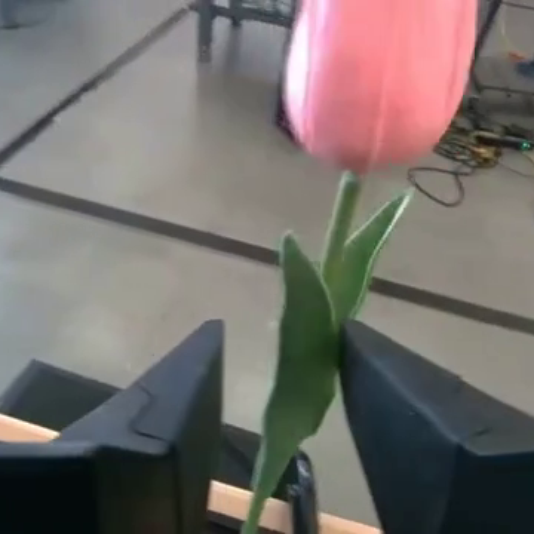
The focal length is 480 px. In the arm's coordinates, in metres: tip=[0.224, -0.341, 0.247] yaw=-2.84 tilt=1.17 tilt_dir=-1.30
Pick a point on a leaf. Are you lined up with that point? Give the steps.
Leaf: pixel (306, 365)
Going straight down, the gripper lands at: (293, 344)
Error right in the image ≈ 0.003 m
Error up in the image ≈ -0.005 m
Image right, in the arm's axes = (cos(yaw), sin(yaw)) = (cos(-2.84), sin(-2.84)) = (-0.955, -0.297)
Image up, in the arm's axes = (-sin(yaw), cos(yaw)) = (0.297, -0.955)
Move = error right * image right + error up * image up = 0.003 * (-0.955, -0.297) + (-0.005) * (0.297, -0.955) = (-0.004, 0.004) m
New position = tip + move = (0.224, -0.341) + (-0.004, 0.004) = (0.220, -0.337) m
Length of the move = sqrt((-0.004)^2 + 0.004^2) = 0.006 m
Lined up (within 0.02 m)? 0.006 < 0.02, so yes
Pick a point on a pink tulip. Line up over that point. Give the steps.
Pink tulip: pixel (383, 51)
Going straight down, the gripper lands at: (293, 344)
Error right in the image ≈ 0.010 m
Error up in the image ≈ 0.022 m
Image right, in the arm's axes = (cos(yaw), sin(yaw)) = (cos(-2.84), sin(-2.84)) = (-0.955, -0.297)
Image up, in the arm's axes = (-sin(yaw), cos(yaw)) = (0.297, -0.955)
Move = error right * image right + error up * image up = 0.010 * (-0.955, -0.297) + 0.022 * (0.297, -0.955) = (-0.003, -0.024) m
New position = tip + move = (0.224, -0.341) + (-0.003, -0.024) = (0.221, -0.365) m
Length of the move = sqrt((-0.003)^2 + (-0.024)^2) = 0.024 m
Lined up before the move (within 0.02 m)? 0.024 >= 0.02, so no
